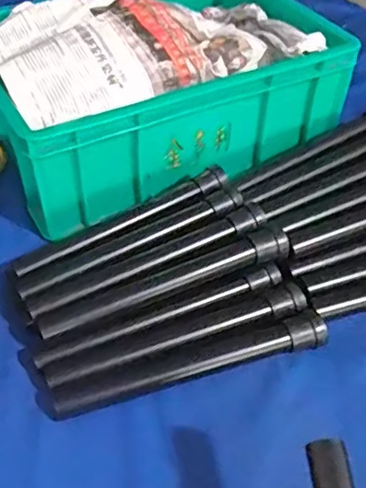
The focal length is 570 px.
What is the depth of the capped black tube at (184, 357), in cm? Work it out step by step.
Endpoints: (42, 404), (324, 325)
Actual size ≈ 25.6 cm
Size in pixels = √((324 − 42)² + (404 − 325)²) = 293 px
Depth = focal length × actual size / size in pixels = 570 × 25.6 / 293 = 49.8 cm
